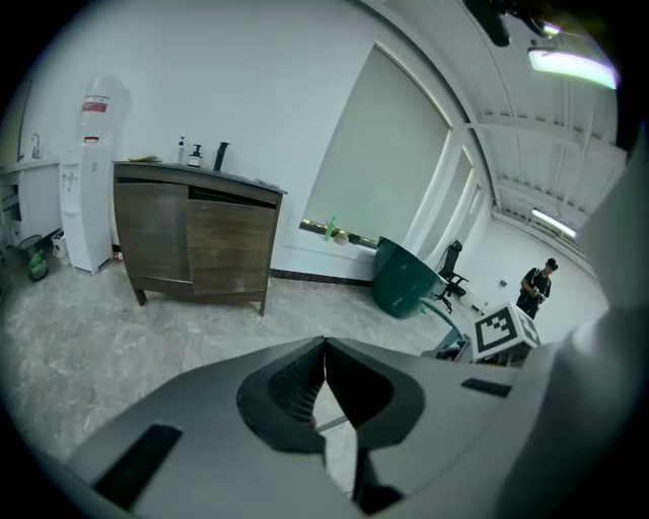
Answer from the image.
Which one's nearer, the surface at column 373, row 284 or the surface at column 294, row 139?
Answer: surface at column 294, row 139
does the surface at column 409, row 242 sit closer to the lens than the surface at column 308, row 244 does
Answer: nope
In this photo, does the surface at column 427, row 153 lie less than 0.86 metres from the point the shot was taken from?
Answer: nope
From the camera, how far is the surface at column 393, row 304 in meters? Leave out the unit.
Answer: 1.45
